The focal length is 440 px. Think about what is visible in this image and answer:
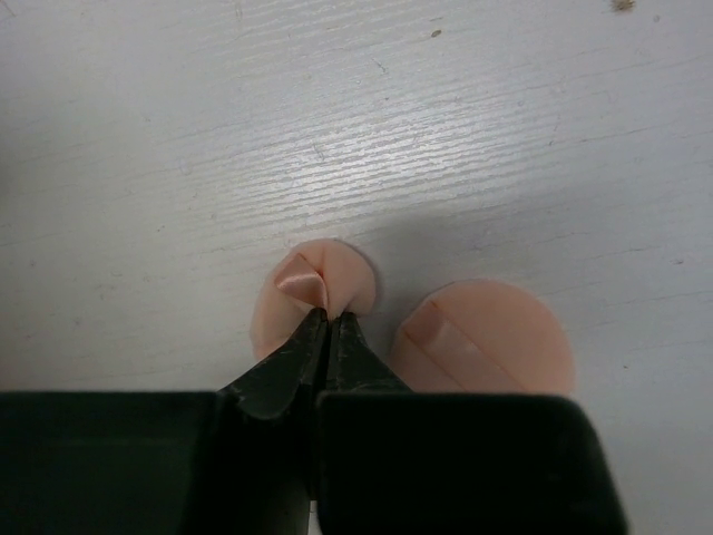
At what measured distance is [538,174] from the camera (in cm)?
13.9

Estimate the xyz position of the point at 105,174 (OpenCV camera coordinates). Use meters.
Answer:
(-0.086, -0.035, 0.154)

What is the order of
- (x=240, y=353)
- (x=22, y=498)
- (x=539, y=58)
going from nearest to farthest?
(x=22, y=498)
(x=539, y=58)
(x=240, y=353)

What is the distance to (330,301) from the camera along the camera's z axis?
0.140m

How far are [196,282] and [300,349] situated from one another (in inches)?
2.67

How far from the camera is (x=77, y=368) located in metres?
0.166

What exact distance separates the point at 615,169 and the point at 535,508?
0.138 metres

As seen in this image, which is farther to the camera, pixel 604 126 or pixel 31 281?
pixel 31 281

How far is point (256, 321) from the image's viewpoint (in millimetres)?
154

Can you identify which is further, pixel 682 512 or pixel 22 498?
pixel 682 512

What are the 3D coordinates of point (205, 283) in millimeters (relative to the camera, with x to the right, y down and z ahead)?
(-51, 4, 156)

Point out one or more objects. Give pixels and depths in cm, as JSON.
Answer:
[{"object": "coppery-pink disc", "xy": [334, 273], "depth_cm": 14.2}]

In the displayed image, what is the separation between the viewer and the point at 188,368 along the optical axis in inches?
6.33

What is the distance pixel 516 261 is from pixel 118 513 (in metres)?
0.136

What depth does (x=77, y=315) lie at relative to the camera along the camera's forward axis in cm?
16.3

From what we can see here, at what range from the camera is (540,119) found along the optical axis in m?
0.137

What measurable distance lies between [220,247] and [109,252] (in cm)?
4.2

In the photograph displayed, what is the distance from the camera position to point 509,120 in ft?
0.451
